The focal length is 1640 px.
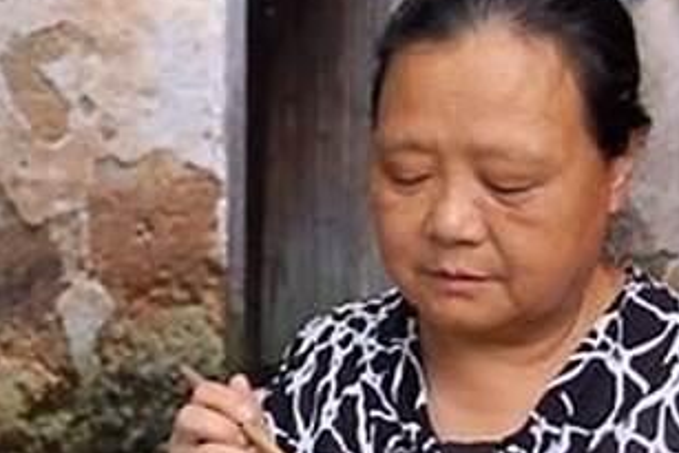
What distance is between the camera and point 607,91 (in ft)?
5.45

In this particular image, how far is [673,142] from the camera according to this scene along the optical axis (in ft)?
22.6

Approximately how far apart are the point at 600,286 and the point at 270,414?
1.26ft

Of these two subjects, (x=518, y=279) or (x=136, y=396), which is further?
(x=136, y=396)

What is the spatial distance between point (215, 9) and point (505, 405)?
3360 mm

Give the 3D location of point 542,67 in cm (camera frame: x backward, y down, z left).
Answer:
(-162, -15, -20)

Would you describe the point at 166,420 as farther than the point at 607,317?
Yes

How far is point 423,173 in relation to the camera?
5.40 ft

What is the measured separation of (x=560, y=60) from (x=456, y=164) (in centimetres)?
14

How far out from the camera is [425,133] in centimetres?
163

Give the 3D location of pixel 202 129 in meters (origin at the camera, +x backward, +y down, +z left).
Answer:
(-4.90, -0.29, 0.41)

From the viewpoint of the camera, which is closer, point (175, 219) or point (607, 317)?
point (607, 317)

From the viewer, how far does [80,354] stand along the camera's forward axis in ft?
15.5

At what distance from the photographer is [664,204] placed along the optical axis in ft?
22.6

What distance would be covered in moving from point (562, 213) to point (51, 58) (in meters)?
3.10

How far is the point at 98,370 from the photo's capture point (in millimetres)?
4767

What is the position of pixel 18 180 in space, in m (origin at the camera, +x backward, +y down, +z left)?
(-4.47, -0.13, 0.88)

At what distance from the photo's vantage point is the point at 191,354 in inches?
195

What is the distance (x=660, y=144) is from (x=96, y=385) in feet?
9.74

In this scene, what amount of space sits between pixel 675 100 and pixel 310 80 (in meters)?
1.54

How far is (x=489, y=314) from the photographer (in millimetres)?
1652
